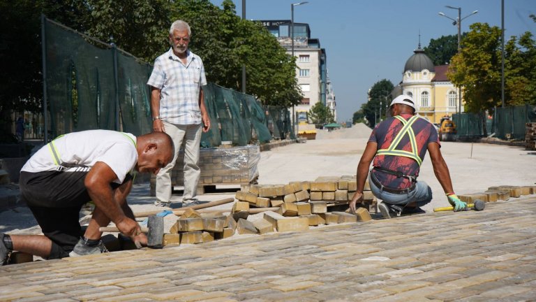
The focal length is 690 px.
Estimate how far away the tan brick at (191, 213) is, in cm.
623.0
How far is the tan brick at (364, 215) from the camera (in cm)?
670.7
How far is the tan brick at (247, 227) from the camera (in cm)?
613.3
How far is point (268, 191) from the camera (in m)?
7.414
